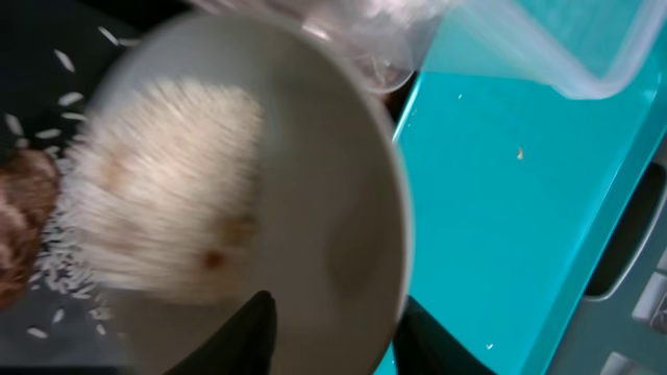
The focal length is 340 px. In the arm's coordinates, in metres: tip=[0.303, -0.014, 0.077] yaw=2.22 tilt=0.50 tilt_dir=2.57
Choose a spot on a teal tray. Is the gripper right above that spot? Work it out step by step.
Teal tray: at (526, 159)
Spot straight below the gripper: (252, 211)
Error right in the image ≈ 0.211 m
Error up in the image ≈ 0.009 m
Image right, in the arm's axes = (cos(yaw), sin(yaw)) = (cos(2.22), sin(2.22)) = (-0.605, 0.797)
Image up, in the arm's axes = (-sin(yaw), cos(yaw)) = (-0.797, -0.605)
Move = error right * image right + error up * image up = 0.211 * (-0.605, 0.797) + 0.009 * (-0.797, -0.605) = (-0.135, 0.163) m
Goal = tip + move = (0.303, -0.014) + (-0.135, 0.163) = (0.168, 0.149) m
Distance to move = sqrt((-0.135)^2 + 0.163^2) = 0.212 m
Lined up (within 0.02 m)? 0.212 >= 0.02, so no
